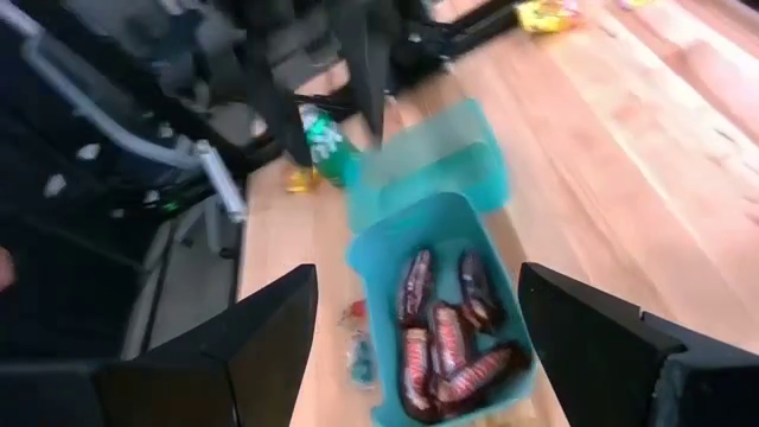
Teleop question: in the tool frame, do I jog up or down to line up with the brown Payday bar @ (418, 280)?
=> down
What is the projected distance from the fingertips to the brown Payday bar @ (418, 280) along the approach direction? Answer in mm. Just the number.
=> 266
